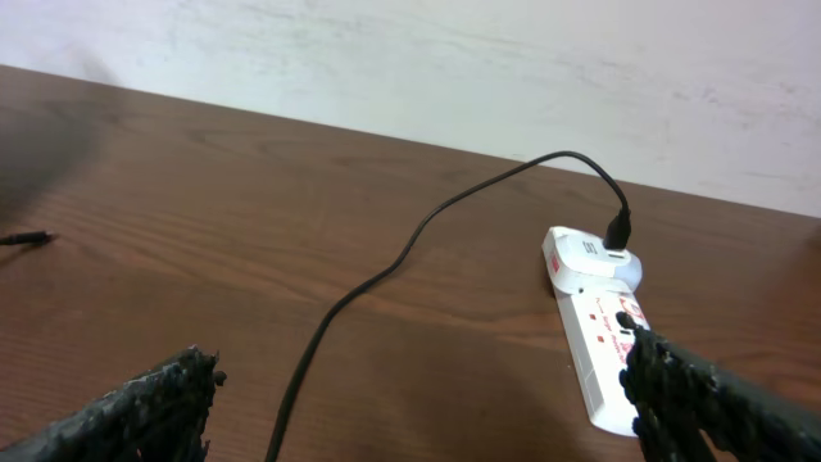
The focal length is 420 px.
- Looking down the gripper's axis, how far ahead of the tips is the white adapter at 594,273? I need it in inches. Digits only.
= 8.3
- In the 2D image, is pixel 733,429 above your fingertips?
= no
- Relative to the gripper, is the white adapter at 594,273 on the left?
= no
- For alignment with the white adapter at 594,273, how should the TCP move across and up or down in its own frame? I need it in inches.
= right by 5.7, down by 3.8
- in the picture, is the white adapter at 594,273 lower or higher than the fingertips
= higher
